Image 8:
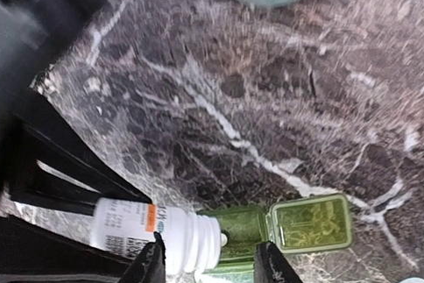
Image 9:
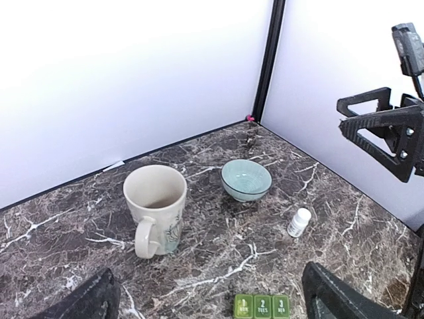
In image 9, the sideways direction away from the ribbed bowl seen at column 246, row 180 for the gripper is left.
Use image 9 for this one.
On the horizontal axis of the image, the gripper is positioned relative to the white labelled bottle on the left.
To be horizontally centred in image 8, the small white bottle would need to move right.
